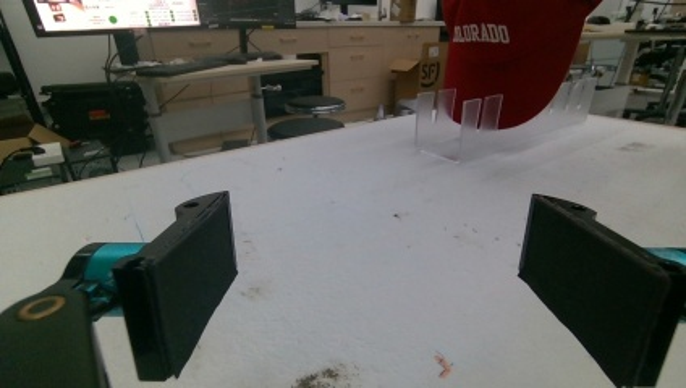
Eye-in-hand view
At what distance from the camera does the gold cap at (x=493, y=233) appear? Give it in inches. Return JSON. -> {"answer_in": null}
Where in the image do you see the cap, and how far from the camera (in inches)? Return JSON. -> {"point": [510, 55], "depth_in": 14.9}
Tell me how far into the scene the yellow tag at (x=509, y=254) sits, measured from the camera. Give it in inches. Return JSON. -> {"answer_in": null}
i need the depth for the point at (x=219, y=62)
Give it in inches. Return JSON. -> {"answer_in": 63.1}
